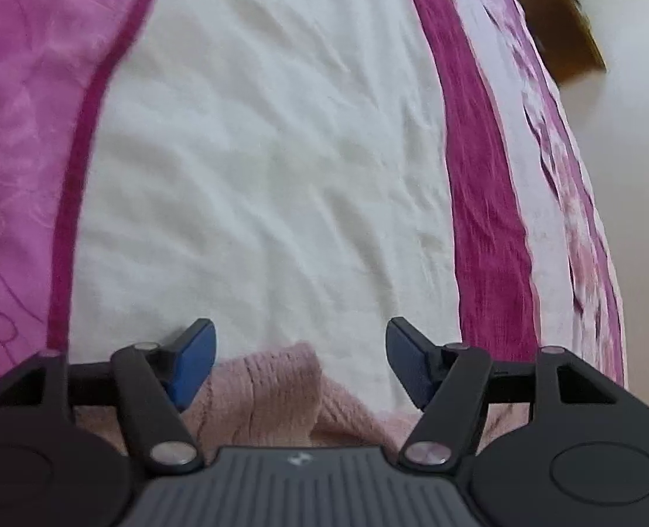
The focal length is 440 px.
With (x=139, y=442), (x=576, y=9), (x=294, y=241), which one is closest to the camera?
(x=139, y=442)

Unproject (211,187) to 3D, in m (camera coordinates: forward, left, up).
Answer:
(0.181, 0.049, 0.033)

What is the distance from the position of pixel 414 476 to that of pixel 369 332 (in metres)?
0.182

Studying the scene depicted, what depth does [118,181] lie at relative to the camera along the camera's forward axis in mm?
150

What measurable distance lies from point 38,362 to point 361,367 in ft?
0.562

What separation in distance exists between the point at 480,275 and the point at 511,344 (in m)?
0.090

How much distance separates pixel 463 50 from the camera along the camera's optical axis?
0.518 m

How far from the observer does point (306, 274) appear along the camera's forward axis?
0.215 meters

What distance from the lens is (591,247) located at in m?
0.779

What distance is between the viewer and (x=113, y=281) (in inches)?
5.68

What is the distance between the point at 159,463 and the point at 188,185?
13.4 cm

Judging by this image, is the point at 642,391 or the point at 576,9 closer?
the point at 642,391

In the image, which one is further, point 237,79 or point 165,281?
point 237,79

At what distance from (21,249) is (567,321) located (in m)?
0.629

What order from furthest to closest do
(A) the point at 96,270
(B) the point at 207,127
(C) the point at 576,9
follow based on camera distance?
(C) the point at 576,9, (B) the point at 207,127, (A) the point at 96,270

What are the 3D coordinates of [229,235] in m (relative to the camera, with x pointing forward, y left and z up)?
(0.184, 0.041, 0.012)

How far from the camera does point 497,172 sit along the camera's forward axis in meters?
0.466

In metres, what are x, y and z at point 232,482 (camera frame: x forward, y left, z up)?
(0.057, 0.013, -0.032)

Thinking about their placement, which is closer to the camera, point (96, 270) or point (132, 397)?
point (132, 397)

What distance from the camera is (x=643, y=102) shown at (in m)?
1.612

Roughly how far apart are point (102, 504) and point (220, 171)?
157mm

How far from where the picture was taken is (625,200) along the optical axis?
5.426ft

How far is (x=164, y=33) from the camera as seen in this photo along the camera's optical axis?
0.547 ft
